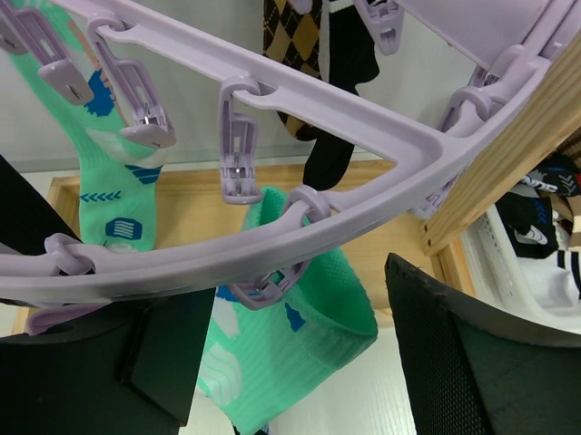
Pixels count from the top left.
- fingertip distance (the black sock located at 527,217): 44 cm
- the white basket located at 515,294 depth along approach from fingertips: 12 cm
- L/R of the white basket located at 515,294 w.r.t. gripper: right
